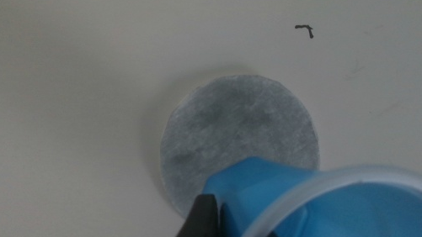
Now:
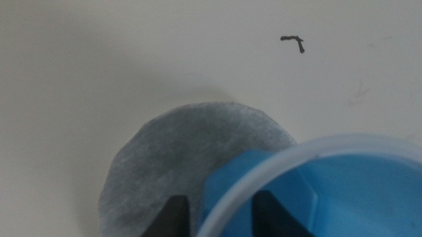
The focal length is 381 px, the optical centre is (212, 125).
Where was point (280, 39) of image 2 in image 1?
[295, 27]
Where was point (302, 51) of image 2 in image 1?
[312, 37]
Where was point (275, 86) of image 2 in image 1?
[289, 63]
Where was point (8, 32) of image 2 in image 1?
[92, 22]
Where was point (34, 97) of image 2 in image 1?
[112, 70]
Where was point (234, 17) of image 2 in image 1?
[259, 10]
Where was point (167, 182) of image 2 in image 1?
[208, 133]
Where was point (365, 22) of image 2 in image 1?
[362, 13]
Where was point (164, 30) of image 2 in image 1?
[205, 20]
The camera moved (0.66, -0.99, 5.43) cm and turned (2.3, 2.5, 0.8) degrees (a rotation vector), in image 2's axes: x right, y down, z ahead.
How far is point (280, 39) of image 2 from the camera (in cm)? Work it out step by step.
Same point in image 1: (295, 27)
Lens distortion: small
Corrected for the turn = (295, 27) rotated by (-2.3, -2.5, -0.8) degrees = (276, 43)
Shift in x = 276 − 280 = -4 px, too small to triangulate
Estimated depth ≈ 17.1 cm
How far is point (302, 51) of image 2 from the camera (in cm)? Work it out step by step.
Same point in image 1: (312, 37)
Lens distortion: small
Corrected for the turn = (312, 37) rotated by (-2.3, -2.5, -0.8) degrees = (293, 53)
Shift in x = 293 − 302 = -9 px, too small to triangulate
Estimated depth ≈ 17.2 cm
